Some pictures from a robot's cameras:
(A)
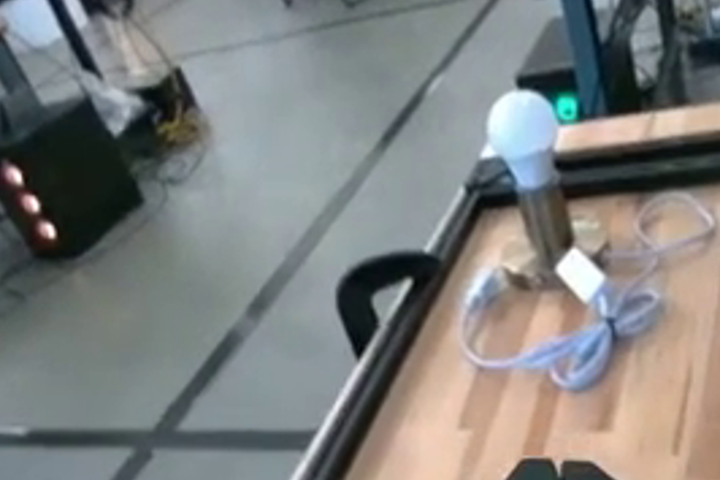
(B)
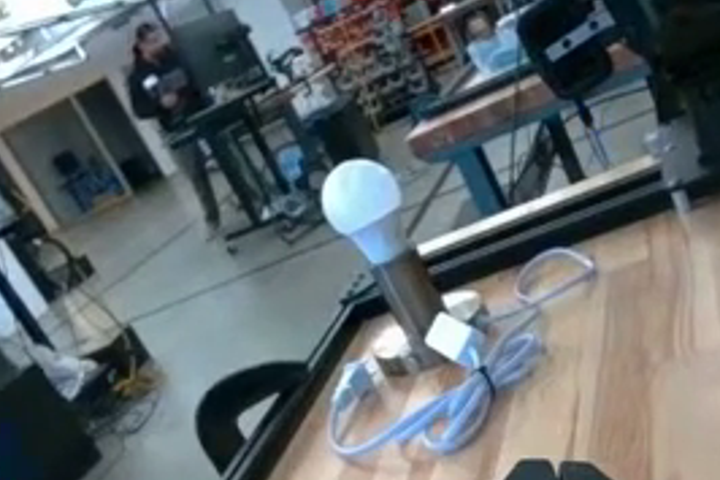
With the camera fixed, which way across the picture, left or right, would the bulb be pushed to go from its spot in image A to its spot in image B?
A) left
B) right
A)
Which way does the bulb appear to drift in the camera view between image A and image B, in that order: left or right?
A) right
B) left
B)
